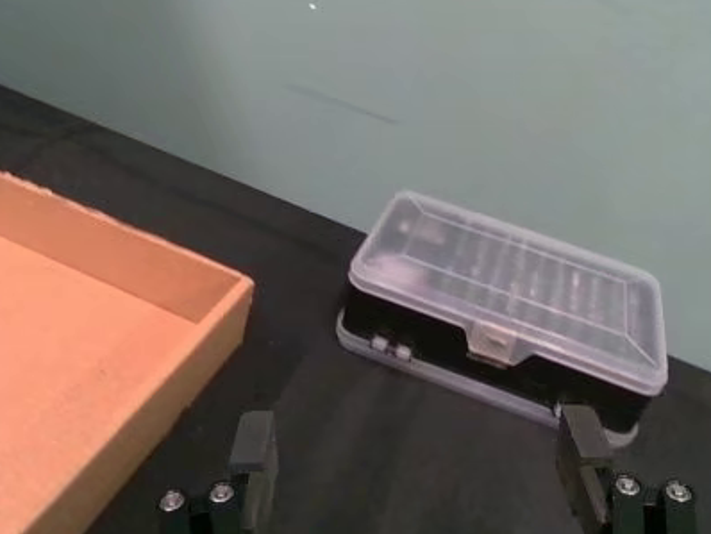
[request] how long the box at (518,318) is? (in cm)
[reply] 15.1 centimeters
